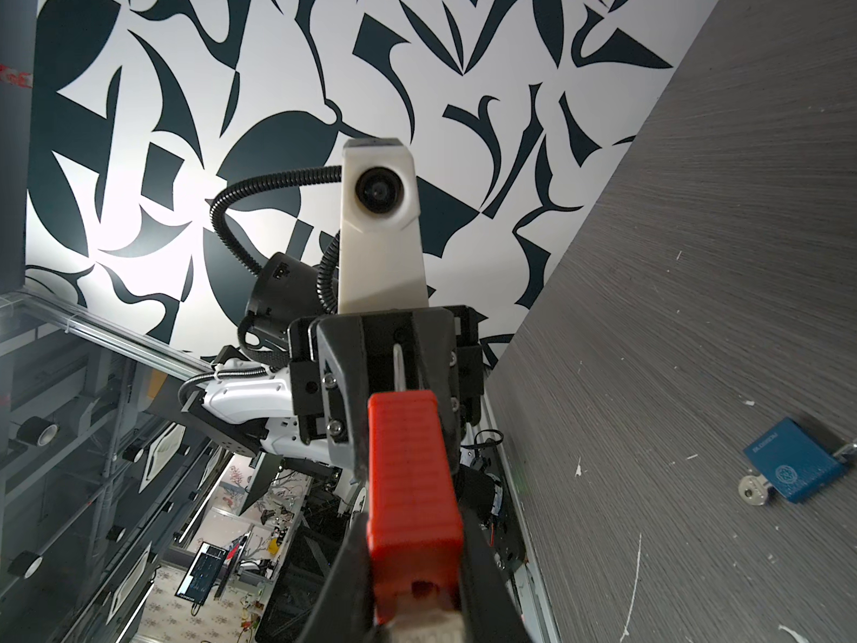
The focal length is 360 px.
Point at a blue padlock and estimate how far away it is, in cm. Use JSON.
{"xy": [785, 454], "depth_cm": 22.9}
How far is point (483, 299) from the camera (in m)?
0.754
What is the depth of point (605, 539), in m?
0.338
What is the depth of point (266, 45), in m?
0.590
